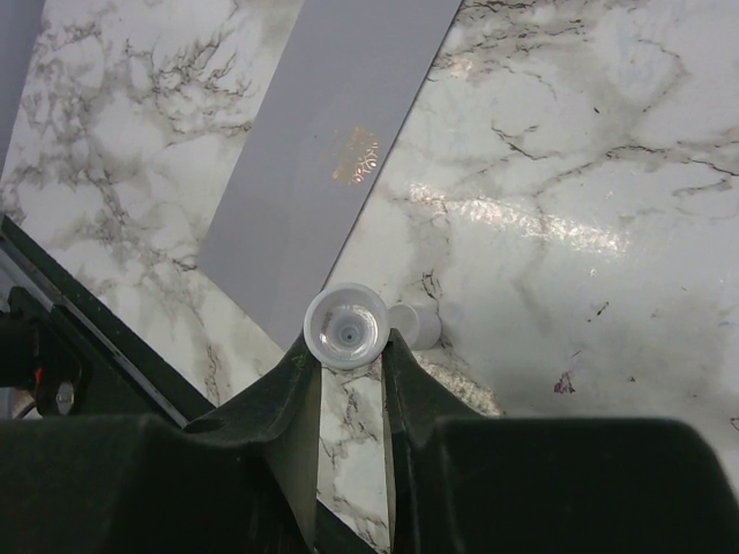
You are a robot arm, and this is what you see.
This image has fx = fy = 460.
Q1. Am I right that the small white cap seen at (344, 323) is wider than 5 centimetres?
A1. no

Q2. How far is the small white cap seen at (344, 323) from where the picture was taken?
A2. 12.1 centimetres

